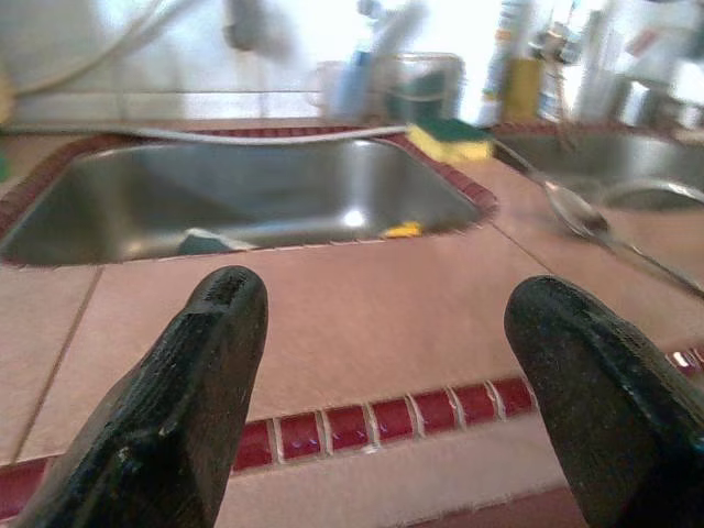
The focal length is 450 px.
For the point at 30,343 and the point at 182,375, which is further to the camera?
the point at 30,343

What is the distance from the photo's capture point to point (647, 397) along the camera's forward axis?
0.203ft

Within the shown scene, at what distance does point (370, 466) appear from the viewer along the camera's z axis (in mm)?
184

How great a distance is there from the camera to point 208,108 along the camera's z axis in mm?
619

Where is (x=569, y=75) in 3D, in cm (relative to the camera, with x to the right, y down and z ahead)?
(32.8, -28.6, 67.9)

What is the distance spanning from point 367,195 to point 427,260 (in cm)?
34.1

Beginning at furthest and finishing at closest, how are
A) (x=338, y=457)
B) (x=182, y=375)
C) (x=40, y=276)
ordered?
(x=40, y=276), (x=338, y=457), (x=182, y=375)

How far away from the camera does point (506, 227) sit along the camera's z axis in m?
0.351

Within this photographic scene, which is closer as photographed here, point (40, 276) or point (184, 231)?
point (40, 276)

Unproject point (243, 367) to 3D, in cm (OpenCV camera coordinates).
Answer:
(-2.2, 2.1, 8.8)

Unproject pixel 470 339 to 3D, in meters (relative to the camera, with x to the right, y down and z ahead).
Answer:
(0.060, 0.040, 0.230)

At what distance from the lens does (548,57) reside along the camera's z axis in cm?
68.1

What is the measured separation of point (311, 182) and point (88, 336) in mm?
431

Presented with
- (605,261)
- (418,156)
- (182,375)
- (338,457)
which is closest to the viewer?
(182,375)

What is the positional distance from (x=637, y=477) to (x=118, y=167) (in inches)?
23.04

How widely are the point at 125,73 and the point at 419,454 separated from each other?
0.597 m

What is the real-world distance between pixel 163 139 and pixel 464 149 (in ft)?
1.200

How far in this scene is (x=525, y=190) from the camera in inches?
16.74

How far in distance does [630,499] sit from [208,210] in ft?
1.958

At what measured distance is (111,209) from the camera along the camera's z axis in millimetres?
530

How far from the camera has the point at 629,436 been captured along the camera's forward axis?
0.208ft

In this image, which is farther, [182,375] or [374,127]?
[374,127]

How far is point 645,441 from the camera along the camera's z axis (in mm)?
61
